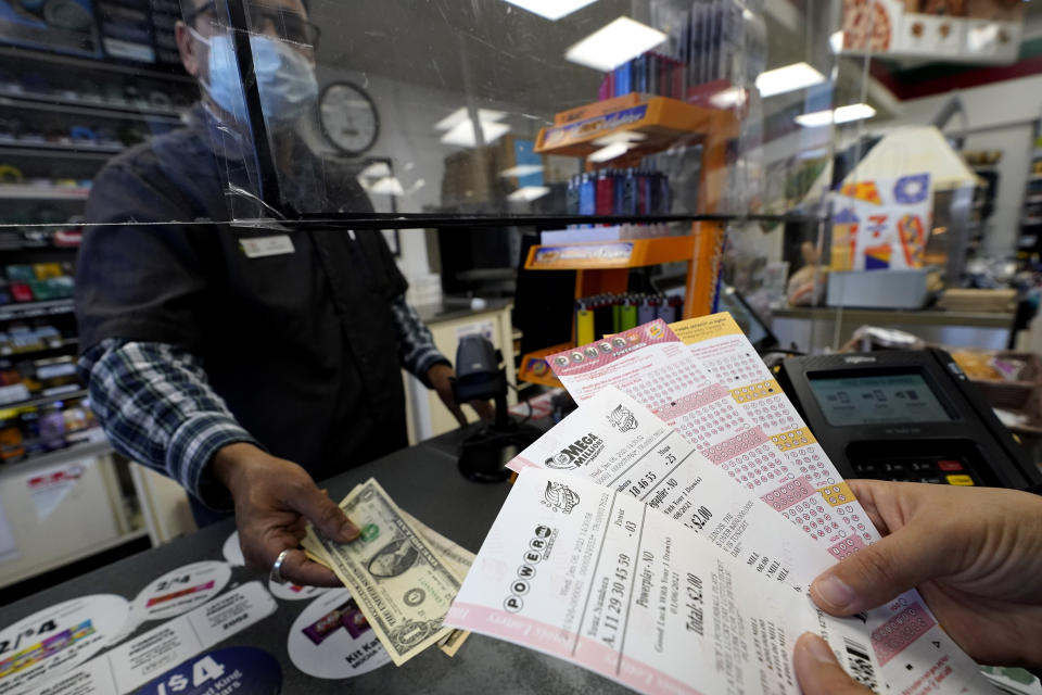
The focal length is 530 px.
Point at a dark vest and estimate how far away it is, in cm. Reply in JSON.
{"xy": [249, 307], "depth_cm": 64.3}
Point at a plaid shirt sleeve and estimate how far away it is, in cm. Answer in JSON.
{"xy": [162, 411], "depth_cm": 50.8}
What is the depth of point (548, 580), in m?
0.253
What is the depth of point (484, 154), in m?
0.512
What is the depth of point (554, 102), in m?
0.541
